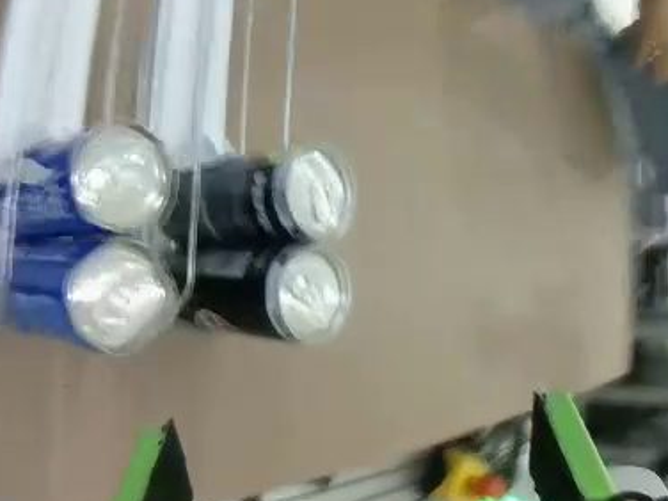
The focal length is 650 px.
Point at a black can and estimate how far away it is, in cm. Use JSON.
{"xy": [276, 292], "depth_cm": 33.7}
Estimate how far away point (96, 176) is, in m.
0.27
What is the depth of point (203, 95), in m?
0.47
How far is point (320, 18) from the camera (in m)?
0.58
